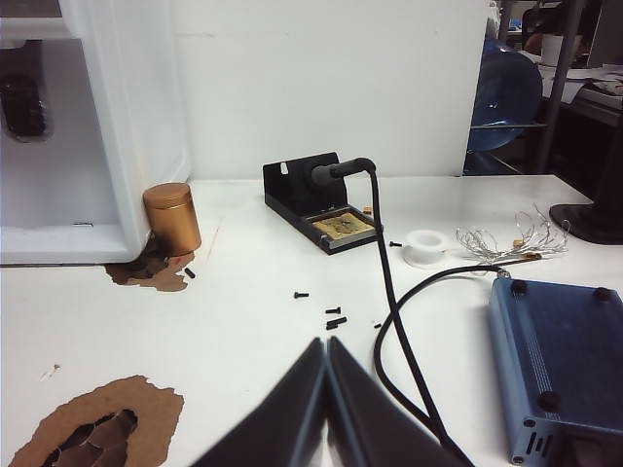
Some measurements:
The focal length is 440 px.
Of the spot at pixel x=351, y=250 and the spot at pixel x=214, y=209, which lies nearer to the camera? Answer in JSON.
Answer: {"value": "spot at pixel x=351, y=250"}
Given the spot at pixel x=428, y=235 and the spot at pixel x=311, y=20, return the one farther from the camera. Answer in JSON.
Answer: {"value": "spot at pixel x=311, y=20"}
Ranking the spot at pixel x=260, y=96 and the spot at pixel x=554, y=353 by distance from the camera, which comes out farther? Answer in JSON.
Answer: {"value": "spot at pixel x=260, y=96"}
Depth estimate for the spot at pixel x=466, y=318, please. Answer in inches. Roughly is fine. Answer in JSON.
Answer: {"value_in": 15}
